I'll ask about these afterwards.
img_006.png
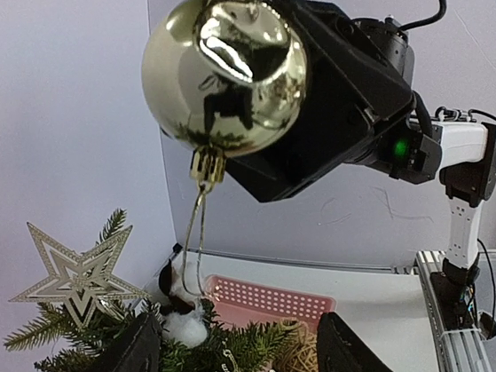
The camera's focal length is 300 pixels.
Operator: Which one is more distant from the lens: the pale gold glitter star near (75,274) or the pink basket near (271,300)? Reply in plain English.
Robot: The more distant is the pink basket.
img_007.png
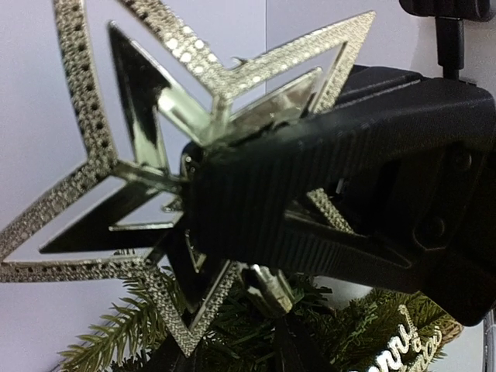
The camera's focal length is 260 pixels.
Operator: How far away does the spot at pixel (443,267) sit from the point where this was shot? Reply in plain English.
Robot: Maybe 6.3 centimetres.
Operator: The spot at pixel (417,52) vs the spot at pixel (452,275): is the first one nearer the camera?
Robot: Nope
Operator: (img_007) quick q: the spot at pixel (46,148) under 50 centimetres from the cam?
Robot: Yep
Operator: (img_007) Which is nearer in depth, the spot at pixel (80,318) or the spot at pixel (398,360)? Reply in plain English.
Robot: Looks like the spot at pixel (398,360).
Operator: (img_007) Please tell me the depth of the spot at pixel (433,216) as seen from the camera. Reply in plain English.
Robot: 6.1 centimetres or so.
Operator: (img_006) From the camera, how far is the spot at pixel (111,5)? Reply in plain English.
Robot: 54.7 centimetres or so.
